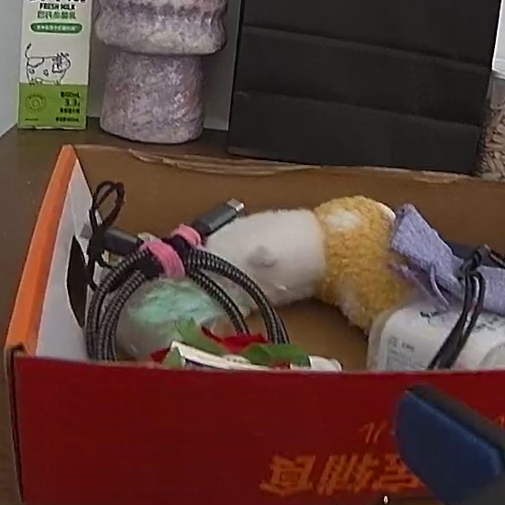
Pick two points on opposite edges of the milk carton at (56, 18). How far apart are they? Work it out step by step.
Real size ≈ 7.0 cm
Edges: (21, 17), (90, 20)
Size in pixels = √((90 - 21)² + (20 - 17)²) = 69 px
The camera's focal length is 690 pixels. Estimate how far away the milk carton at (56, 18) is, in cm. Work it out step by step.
Distance = focal length · real size / size in pixels = 690 · 7.0 / 69 = 70.0 cm
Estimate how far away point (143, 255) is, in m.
0.31
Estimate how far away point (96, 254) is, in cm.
31.4
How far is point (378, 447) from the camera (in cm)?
22.6
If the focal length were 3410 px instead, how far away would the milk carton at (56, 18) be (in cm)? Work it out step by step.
Distance = focal length · real size / size in pixels = 3410 · 7.0 / 69 = 345.9 cm
